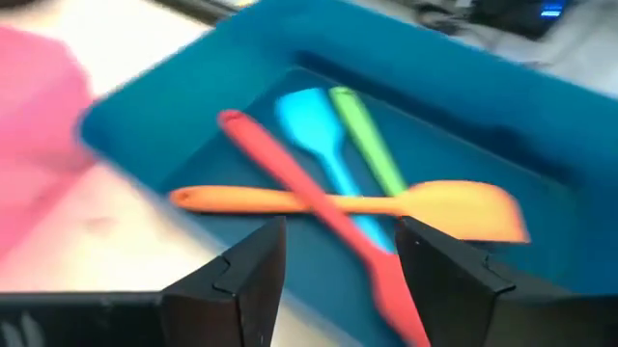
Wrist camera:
> To look directly at the blue tray at pixel (484,120), should a person sharing the camera's viewpoint turn right or left?
Right.
> Tapping the blue tray at pixel (484,120) on its left edge sends it which way, away from the centre or toward the centre of the image?
Away from the centre.
